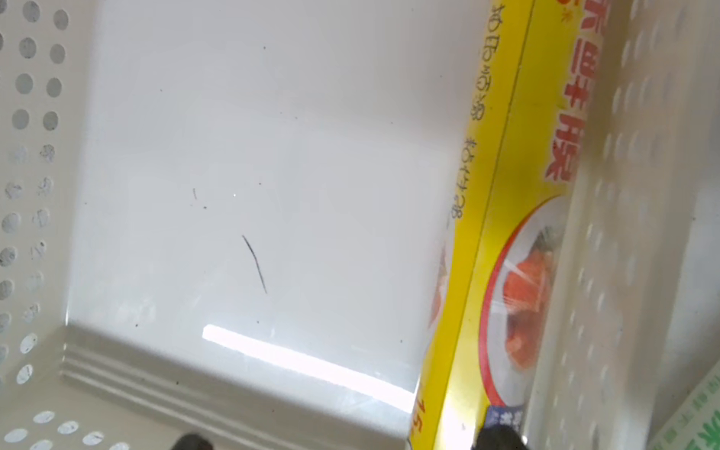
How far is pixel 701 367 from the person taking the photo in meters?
0.203

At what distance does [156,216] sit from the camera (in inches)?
9.48

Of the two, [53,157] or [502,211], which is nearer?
[502,211]

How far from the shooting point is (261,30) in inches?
8.58

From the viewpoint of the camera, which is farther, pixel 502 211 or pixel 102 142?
pixel 102 142

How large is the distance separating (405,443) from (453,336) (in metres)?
0.051

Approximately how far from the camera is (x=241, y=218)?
0.231 meters

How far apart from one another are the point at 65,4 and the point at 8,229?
100mm

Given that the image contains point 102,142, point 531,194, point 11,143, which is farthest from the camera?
point 102,142

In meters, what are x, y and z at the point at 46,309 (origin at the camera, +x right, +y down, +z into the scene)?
(-0.155, 0.038, 0.249)

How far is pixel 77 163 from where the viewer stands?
9.71 inches

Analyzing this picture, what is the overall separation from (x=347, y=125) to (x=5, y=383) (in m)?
0.198

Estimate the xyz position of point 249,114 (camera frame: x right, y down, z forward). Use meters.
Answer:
(-0.050, -0.047, 0.224)

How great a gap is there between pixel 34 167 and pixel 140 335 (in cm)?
8.9

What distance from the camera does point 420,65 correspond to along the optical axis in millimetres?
205

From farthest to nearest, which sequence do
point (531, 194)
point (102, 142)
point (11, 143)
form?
point (102, 142) > point (11, 143) > point (531, 194)

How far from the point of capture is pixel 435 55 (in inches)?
8.01

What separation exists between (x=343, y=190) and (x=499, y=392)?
93 mm

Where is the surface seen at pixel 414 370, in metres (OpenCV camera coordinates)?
(0.022, 0.055, 0.223)

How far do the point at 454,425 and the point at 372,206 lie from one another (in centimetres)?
8.3

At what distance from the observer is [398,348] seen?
0.223 m

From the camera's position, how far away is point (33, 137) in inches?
8.83

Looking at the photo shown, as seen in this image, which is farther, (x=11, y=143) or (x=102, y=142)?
(x=102, y=142)
